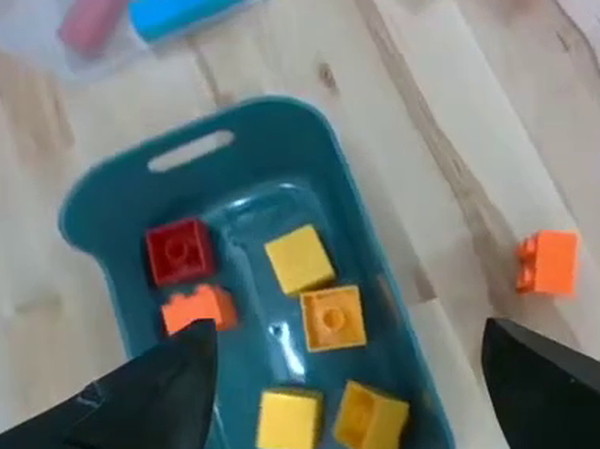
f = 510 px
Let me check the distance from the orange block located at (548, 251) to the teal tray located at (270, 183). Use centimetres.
16.2 centimetres

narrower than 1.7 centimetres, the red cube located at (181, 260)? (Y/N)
N

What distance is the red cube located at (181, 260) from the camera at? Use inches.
11.7 inches

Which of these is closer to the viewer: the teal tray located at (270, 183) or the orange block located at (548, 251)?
the orange block

